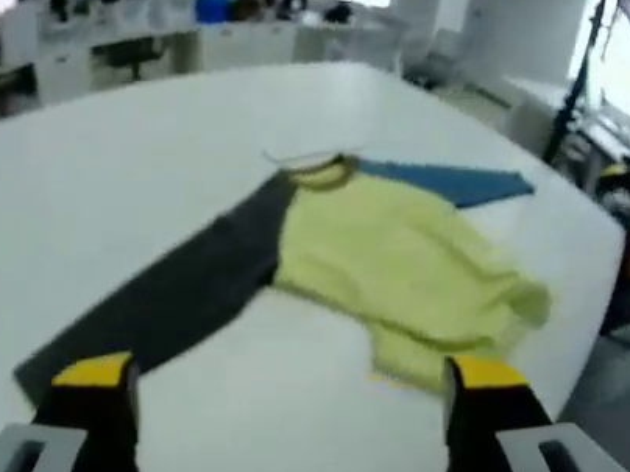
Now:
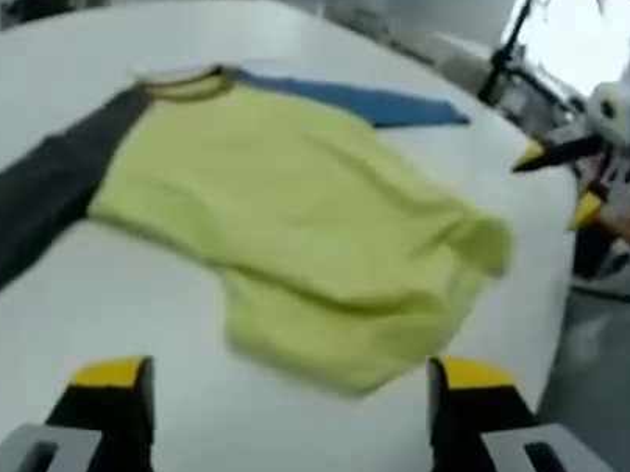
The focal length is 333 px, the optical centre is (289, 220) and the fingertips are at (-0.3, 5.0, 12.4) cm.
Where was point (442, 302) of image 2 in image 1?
[498, 343]
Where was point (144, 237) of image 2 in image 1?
[312, 299]
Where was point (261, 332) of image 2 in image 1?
[395, 364]
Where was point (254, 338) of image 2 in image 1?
[390, 368]
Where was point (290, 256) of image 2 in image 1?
[407, 313]
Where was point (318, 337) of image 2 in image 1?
[428, 366]
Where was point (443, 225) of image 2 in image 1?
[502, 289]
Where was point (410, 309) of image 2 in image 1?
[478, 347]
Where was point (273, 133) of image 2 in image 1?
[387, 218]
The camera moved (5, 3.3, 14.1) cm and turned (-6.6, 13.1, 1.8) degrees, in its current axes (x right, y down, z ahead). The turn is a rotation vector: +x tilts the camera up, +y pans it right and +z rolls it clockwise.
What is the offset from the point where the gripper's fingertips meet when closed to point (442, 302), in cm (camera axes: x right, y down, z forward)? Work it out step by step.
In image 1: (498, 343)
Lens distortion: too large to triangulate
Estimated depth ~ 20.4 cm
Right of the camera ~ 10.4 cm
Down from the camera ~ 5.6 cm
Offset = (right, down, depth) - fingertips = (10.4, 5.6, 20.4) - (-0.3, 5.0, 12.4) = (10.7, 0.6, 8.0) cm
If I closed now, would that point be between the fingertips? no
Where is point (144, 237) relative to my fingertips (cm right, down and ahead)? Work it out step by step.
In image 1: (312, 299)
Lens distortion: too large to triangulate
Estimated depth ~ 21.6 cm
Right of the camera ~ -10.1 cm
Down from the camera ~ 1.2 cm
Offset = (right, down, depth) - fingertips = (-10.1, 1.2, 21.6) - (-0.3, 5.0, 12.4) = (-9.8, -3.8, 9.2) cm
If I closed now, would that point be between the fingertips? no
